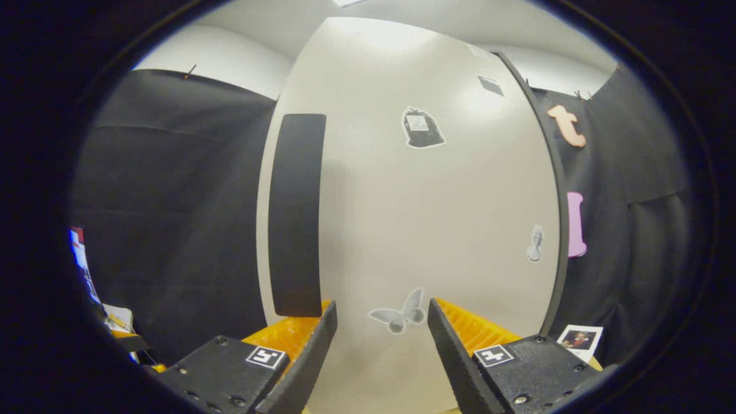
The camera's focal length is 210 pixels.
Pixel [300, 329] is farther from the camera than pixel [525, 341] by 4.1 cm.
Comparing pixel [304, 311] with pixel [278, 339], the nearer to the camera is pixel [278, 339].
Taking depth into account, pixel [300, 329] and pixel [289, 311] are 1.5 cm apart.
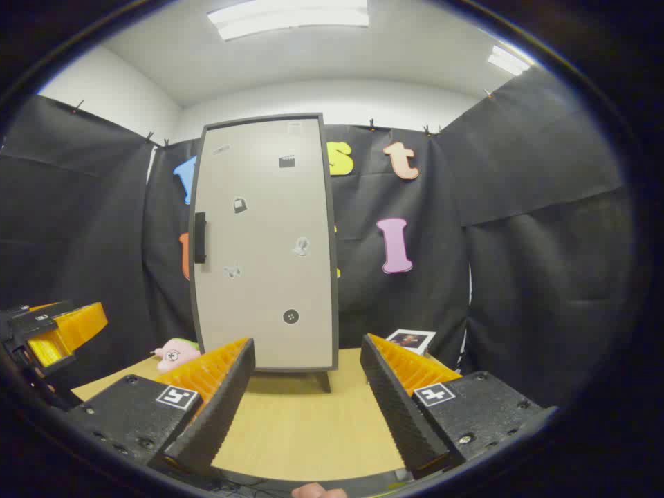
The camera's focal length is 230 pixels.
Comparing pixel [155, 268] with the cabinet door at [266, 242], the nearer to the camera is the cabinet door at [266, 242].
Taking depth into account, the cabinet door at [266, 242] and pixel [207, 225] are 17.9 cm apart.
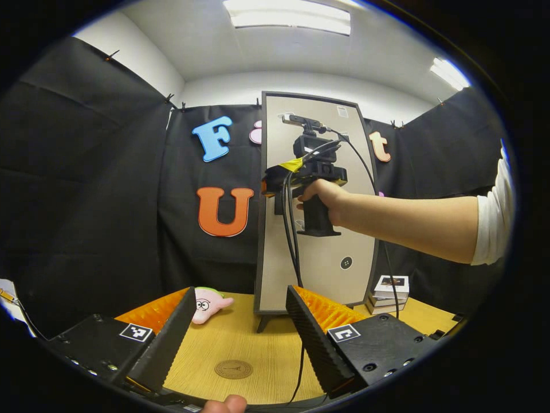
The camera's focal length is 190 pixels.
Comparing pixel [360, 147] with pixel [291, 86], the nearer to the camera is pixel [360, 147].
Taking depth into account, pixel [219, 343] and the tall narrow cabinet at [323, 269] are 40.1 cm apart.
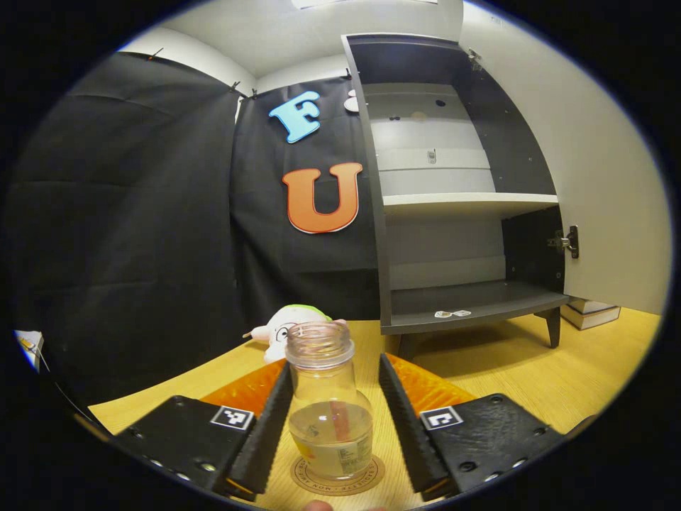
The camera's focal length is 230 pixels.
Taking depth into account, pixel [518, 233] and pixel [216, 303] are 96.2 cm apart.
